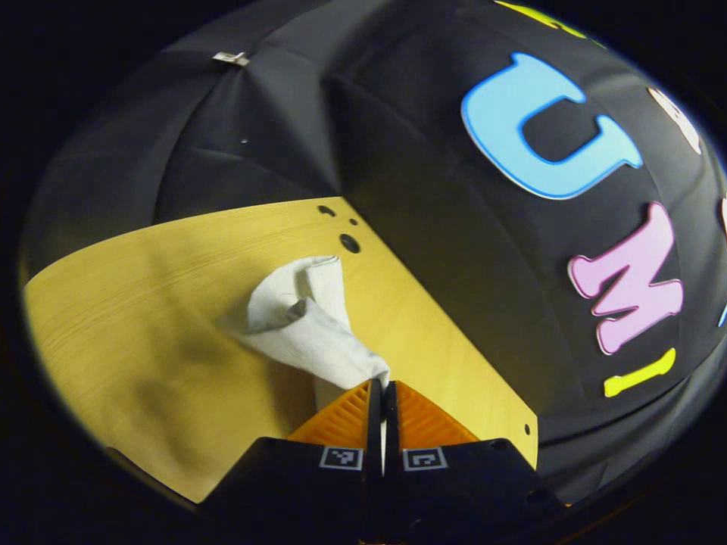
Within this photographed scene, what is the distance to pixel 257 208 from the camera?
1.265ft

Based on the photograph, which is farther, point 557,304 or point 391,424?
point 557,304

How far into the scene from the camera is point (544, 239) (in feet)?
1.227

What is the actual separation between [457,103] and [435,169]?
17.2 cm

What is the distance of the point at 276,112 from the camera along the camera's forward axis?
17.96 inches

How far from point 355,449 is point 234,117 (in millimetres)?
690

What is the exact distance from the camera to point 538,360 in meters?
0.487

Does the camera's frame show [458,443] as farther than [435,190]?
No

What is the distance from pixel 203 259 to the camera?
0.832 feet

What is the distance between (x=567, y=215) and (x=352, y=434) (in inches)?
19.55

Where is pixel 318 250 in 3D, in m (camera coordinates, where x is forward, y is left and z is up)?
(0.435, 0.083, 0.046)

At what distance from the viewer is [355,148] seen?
0.518 m

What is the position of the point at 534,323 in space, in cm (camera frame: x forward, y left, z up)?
(46.1, -40.4, -13.8)

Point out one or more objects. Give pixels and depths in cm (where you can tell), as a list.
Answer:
- yellow desk (141,317)
- white trousers (305,329): 14.0 cm

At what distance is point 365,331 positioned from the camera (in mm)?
375

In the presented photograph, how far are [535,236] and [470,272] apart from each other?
175 millimetres

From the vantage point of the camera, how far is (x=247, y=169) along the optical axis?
550 millimetres
